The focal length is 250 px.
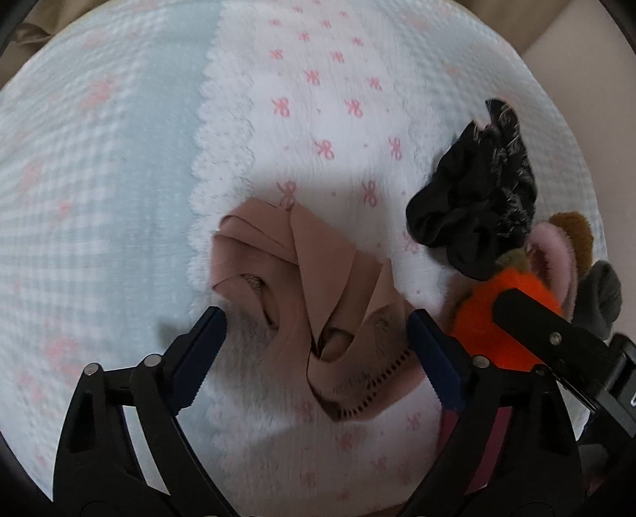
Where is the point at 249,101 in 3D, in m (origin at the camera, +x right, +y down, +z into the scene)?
(-0.047, -0.108, 0.141)

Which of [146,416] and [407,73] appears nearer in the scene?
[146,416]

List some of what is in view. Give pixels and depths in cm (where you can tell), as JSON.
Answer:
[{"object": "bed", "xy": [117, 167], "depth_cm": 11.8}, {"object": "beige cloth", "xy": [318, 287]}]

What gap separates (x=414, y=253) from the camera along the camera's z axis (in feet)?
0.48

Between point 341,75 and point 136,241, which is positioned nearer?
point 136,241

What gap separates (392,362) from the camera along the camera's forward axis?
0.360 ft

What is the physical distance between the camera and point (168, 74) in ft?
0.43

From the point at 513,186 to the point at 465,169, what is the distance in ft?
0.15

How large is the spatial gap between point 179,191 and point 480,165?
188 mm

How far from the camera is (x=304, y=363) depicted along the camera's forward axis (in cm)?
11.9

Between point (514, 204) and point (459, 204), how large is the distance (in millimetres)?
50

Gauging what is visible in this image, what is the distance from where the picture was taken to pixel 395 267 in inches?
5.67

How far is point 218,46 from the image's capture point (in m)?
0.14

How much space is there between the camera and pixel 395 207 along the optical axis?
0.489 feet

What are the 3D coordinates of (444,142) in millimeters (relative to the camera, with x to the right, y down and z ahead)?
(105, -94, 167)

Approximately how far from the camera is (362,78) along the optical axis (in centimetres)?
16.1

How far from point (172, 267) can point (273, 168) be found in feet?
0.27
